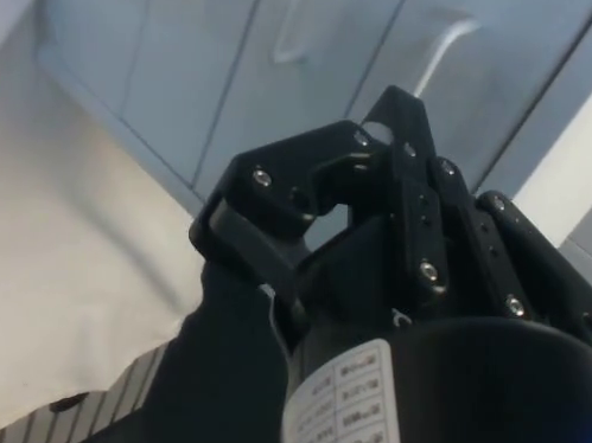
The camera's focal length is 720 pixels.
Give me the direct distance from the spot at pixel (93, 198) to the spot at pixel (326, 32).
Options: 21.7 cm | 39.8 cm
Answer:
39.8 cm
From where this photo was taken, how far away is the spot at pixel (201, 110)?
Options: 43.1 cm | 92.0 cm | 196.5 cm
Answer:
43.1 cm
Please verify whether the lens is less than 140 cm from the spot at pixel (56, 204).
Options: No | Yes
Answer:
Yes
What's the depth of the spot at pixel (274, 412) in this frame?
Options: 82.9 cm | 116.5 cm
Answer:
116.5 cm
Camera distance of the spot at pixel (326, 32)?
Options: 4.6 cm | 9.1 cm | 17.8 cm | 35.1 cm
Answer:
35.1 cm
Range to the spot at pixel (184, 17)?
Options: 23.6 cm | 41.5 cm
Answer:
41.5 cm
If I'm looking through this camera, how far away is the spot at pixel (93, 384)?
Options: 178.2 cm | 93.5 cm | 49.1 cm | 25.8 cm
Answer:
93.5 cm
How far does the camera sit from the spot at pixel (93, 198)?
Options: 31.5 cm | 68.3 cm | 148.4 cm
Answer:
68.3 cm
